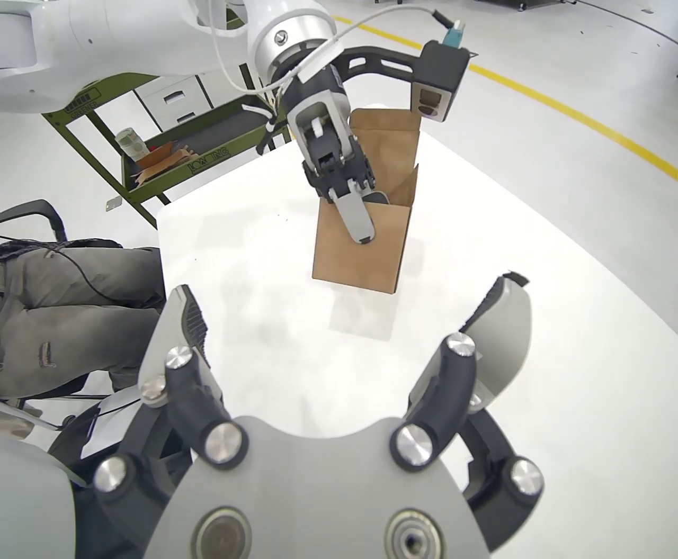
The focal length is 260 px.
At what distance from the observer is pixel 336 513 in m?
0.046

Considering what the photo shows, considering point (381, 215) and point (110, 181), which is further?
point (110, 181)

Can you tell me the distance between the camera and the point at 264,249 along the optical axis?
1.461 ft

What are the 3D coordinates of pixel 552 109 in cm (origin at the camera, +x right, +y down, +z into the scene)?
(126.0, -88.4, 132.7)

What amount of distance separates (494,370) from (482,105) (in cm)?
187.4

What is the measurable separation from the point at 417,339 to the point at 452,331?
0.047 meters

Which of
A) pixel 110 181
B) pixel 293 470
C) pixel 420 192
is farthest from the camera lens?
pixel 110 181

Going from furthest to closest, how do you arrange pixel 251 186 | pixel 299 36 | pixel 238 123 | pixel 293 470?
pixel 238 123
pixel 251 186
pixel 299 36
pixel 293 470

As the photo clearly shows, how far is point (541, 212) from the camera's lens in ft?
3.435

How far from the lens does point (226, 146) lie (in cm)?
83.9

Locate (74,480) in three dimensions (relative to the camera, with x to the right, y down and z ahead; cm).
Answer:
(-53.6, 45.3, 45.3)

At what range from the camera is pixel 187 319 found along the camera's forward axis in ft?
0.327

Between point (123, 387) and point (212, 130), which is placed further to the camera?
point (212, 130)

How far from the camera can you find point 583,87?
54.41 inches

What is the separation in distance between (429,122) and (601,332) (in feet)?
4.869

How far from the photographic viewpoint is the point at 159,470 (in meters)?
0.063

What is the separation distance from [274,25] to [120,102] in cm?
287.4

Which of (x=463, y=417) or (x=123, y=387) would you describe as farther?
(x=123, y=387)

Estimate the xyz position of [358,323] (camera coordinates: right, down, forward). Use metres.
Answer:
(0.037, 0.081, 0.354)

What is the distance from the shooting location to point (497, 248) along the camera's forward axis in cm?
37.3

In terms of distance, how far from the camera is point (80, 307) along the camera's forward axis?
538 mm

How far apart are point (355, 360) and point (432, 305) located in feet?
0.430

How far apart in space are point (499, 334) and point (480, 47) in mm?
2577
